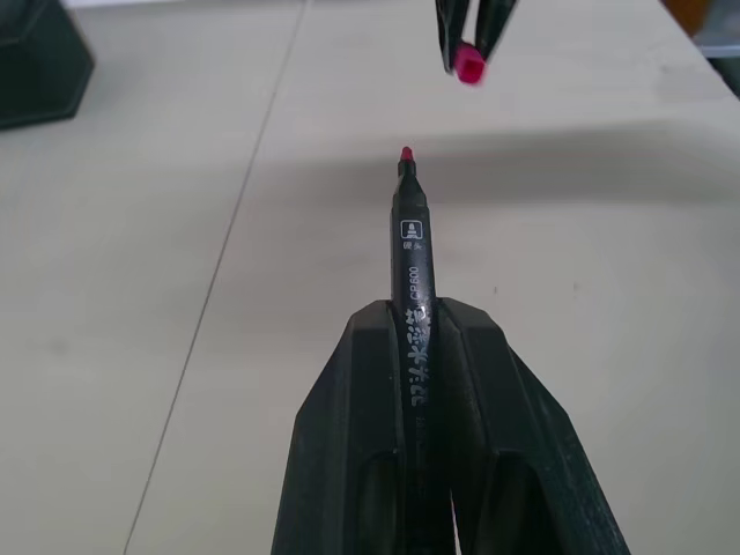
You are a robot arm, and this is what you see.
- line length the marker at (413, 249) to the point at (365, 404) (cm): 4.6
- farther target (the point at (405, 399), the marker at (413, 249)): marker at (413, 249)
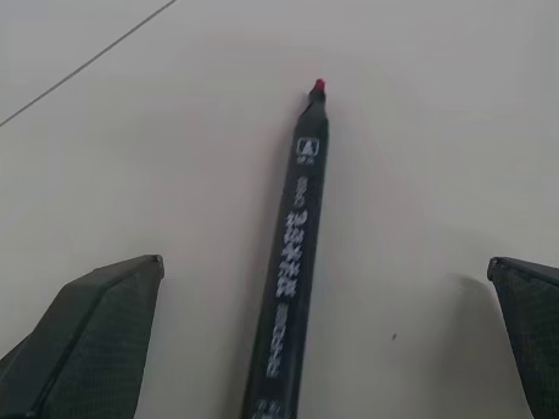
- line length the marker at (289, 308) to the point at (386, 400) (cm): 2.8
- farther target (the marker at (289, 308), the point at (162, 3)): point at (162, 3)
